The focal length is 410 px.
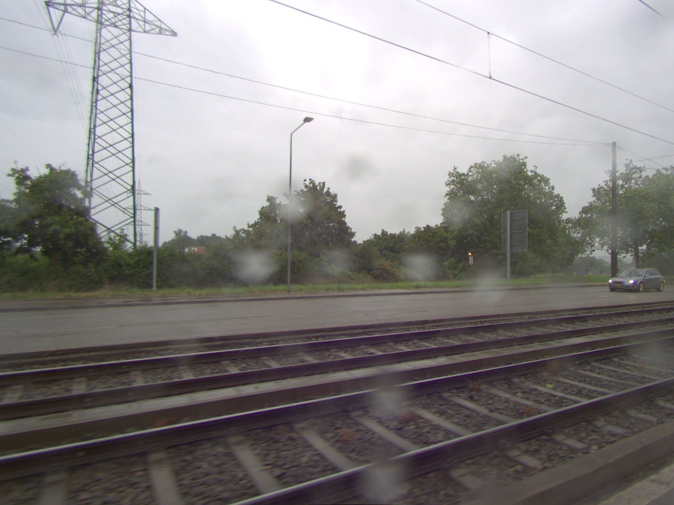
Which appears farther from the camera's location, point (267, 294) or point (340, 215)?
point (340, 215)

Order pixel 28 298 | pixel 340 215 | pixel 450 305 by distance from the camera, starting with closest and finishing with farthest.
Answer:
pixel 28 298, pixel 450 305, pixel 340 215

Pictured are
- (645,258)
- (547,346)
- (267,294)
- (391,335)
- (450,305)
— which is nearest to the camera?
(547,346)

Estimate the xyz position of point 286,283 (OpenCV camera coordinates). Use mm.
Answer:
(-2716, 1637, 22628)

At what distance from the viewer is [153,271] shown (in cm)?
2037

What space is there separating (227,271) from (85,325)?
556 inches

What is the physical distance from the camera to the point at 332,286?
24.3 meters

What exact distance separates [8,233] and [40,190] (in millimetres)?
2151

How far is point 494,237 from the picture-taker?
166 ft

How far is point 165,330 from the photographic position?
8.97 m

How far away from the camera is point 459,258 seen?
53.2m

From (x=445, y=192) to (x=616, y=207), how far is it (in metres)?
20.6

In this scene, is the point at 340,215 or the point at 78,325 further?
the point at 340,215

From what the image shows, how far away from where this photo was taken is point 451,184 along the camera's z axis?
186ft

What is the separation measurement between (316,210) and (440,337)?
25.0 meters

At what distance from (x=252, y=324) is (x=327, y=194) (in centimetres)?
2799

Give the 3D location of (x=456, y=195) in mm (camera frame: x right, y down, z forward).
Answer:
(15727, -7170, 53832)

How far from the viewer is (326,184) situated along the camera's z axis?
37427 mm

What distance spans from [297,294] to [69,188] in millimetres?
11525

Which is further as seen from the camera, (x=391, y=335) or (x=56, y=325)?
(x=56, y=325)

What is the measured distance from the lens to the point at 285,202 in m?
35.8

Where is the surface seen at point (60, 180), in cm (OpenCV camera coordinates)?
(-1200, -300, 1860)

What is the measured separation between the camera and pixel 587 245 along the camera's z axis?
50.9 metres
